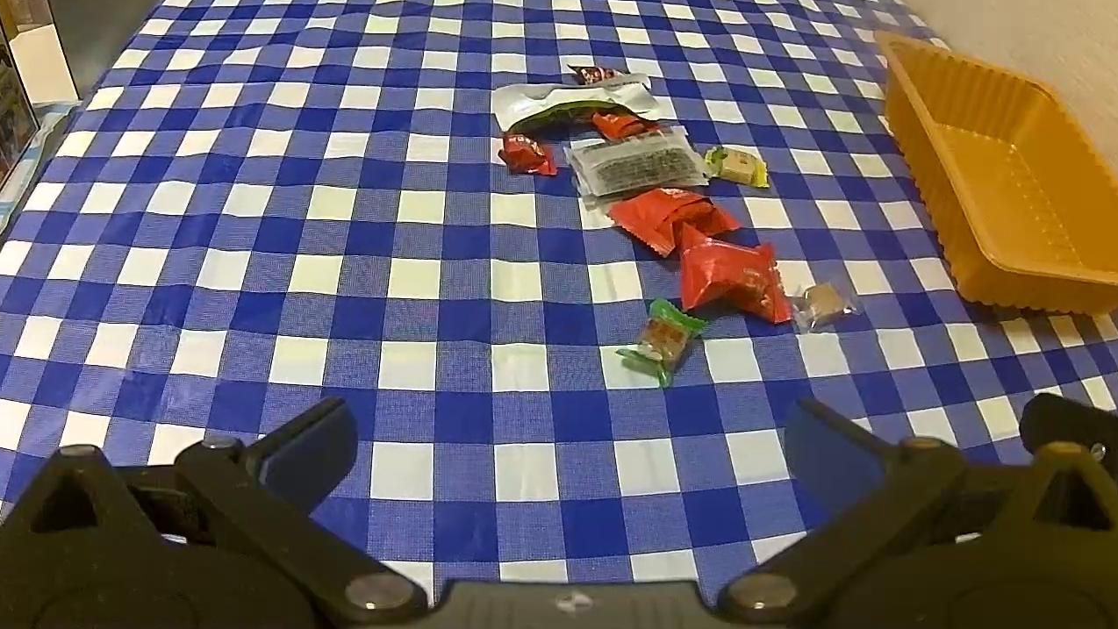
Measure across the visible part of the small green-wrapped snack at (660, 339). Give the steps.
True size: about 3.6 cm
Endpoints: (641, 370), (679, 310)
Size in pixels = sqrt((679 - 641)^2 + (370 - 310)^2) = 71 px
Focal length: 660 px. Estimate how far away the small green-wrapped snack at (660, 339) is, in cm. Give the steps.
Depth = focal length * true size / size in pixels = 660 * 3.6 / 71 = 33.5 cm
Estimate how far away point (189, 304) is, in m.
0.311
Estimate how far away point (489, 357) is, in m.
0.320
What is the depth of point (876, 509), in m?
0.073
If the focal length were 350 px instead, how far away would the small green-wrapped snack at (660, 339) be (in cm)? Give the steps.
Depth = focal length * true size / size in pixels = 350 * 3.6 / 71 = 17.7 cm
